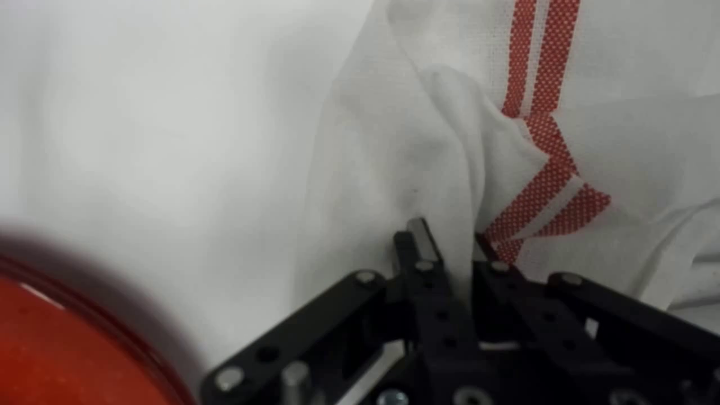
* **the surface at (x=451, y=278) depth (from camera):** 0.14 meters
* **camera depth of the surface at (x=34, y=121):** 0.16 meters
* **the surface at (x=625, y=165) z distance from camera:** 0.16 meters
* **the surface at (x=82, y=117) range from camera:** 0.16 meters
